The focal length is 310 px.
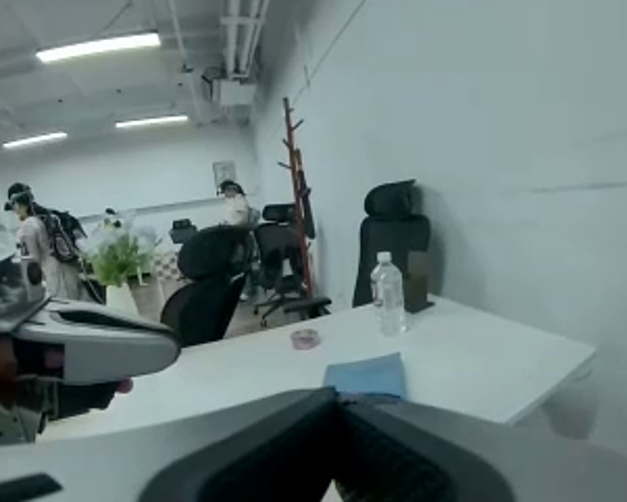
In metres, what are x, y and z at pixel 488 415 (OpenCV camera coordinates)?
(0.251, 0.246, 0.393)

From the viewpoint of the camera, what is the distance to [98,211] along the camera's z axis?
473.9cm

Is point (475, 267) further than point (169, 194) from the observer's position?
No

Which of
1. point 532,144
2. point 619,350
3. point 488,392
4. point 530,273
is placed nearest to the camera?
point 488,392

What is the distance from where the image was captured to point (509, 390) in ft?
1.42

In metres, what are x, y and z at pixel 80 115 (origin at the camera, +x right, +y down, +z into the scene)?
(-3.921, -2.174, 4.324)

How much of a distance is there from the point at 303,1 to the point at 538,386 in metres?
2.92

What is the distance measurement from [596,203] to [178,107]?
18.281 ft

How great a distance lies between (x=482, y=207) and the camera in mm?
936

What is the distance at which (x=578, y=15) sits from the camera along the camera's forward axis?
1.532 feet

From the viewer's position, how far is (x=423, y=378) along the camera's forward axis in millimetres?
528

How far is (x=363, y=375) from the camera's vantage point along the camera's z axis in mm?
548

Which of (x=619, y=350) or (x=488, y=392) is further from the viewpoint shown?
(x=619, y=350)

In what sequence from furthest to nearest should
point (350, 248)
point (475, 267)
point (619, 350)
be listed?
1. point (350, 248)
2. point (475, 267)
3. point (619, 350)

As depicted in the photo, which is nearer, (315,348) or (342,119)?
(315,348)

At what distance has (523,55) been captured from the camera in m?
0.65

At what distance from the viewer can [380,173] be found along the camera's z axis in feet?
5.14

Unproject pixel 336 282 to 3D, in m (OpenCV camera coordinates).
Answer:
(0.187, 0.260, 2.575)

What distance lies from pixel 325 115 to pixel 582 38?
72.14 inches

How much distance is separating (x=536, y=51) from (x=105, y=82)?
5324mm

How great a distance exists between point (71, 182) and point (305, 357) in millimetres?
5847

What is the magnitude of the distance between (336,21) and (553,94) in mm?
1588

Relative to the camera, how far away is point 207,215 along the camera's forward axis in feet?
16.91
